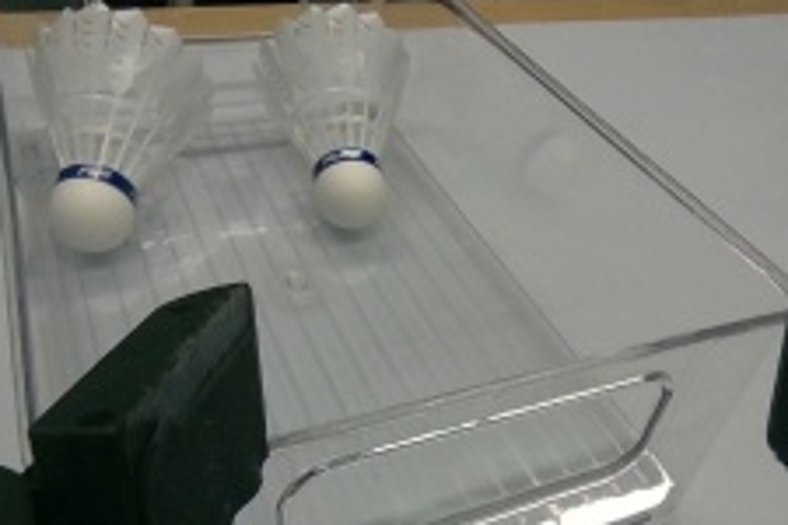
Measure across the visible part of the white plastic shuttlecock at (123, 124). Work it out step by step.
Real span ≈ 5.4 cm
Edges: (51, 134), (203, 114)
Span in pixels = √((203 − 51)² + (134 − 114)²) = 153 px
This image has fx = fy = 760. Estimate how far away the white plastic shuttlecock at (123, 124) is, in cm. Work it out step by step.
Distance = focal length × real span ÷ span in pixels = 760 × 5.4 ÷ 153 = 26.8 cm
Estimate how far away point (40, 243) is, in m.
0.261
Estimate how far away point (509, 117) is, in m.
0.265
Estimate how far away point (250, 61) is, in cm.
39.3
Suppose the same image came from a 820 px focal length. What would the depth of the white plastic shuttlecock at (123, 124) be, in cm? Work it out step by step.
Distance = focal length × real span ÷ span in pixels = 820 × 5.4 ÷ 153 = 28.9 cm
